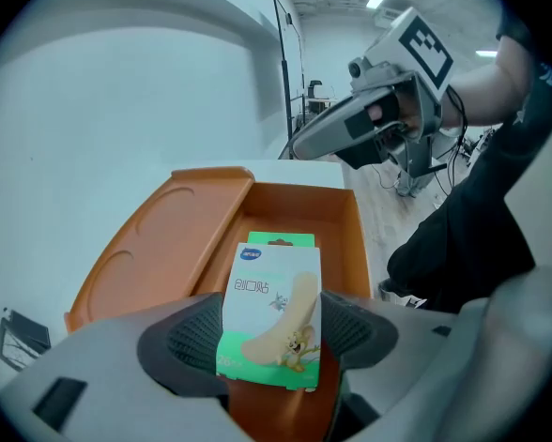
- The orange container at [300, 208] is how far from the camera?
- Approx. 21.1 cm.
- Depth estimate for the small package at [272, 291], please.
- Approx. 9.5 cm.
- How much farther from the camera is point [239, 97] than point [261, 265]?
- Approx. 86.2 cm.
- depth of point [319, 104]
- Approx. 245.3 cm.
- How much distance lies between the small package at [272, 291] and point [262, 212], point to point?
- Approx. 14.8 cm.
- In this picture, how far from the camera is point [202, 228]?
- Approx. 14.3 cm.
- Give me the range from the camera to point [172, 129].
- Approx. 51.1 cm.
- How far is point [321, 168] from where the picture was taken?
- Approx. 35.1 cm.
